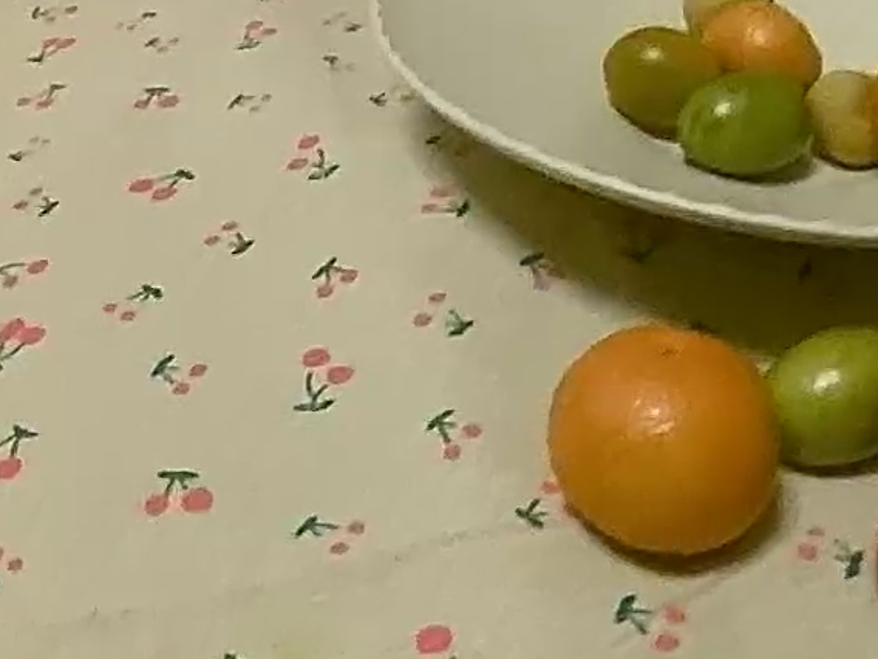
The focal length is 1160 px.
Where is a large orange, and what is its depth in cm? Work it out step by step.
Location: (665, 449)
Edge pixels: (663, 325), (663, 556)
Span in the image = 556 − 325 = 231 px
True span ≈ 4.0 cm
Distance from the camera = focal length × true span ÷ span in the image = 1160 × 4.0 ÷ 231 = 20.1 cm
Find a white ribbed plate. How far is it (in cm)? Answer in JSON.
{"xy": [503, 8], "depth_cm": 30.8}
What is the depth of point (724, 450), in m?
0.192
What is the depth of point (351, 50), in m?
0.327
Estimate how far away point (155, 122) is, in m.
0.304
